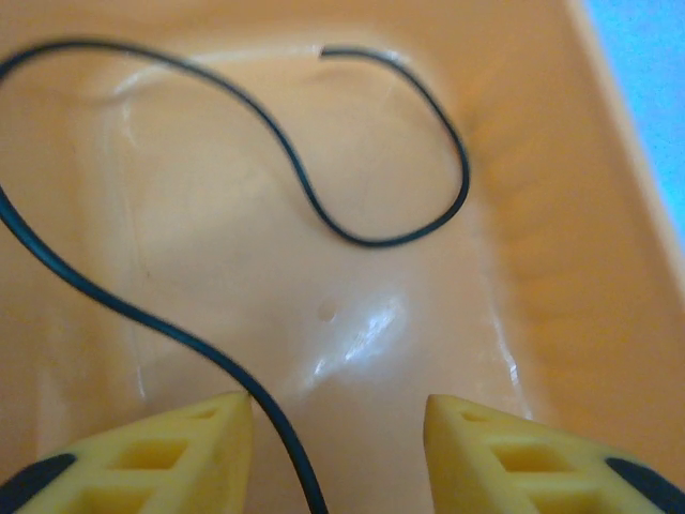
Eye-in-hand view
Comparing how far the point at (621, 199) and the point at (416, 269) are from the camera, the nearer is the point at (621, 199).
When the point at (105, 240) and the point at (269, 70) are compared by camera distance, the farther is the point at (269, 70).
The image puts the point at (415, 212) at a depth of 16 cm.
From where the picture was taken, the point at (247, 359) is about 14 cm away.
